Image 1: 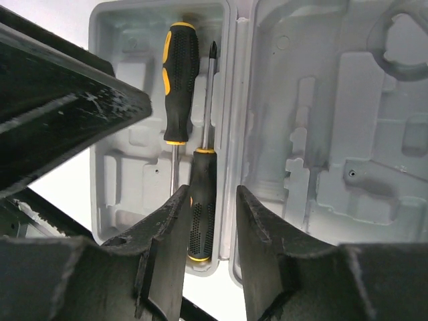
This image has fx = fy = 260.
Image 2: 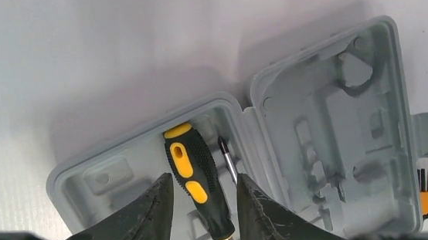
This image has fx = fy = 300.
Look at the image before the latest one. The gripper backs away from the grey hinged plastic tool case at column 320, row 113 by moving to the left.
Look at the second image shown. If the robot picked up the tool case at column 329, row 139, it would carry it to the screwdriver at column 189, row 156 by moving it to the left in the frame.
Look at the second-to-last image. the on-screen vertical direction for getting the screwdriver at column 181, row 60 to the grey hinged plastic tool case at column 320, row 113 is down
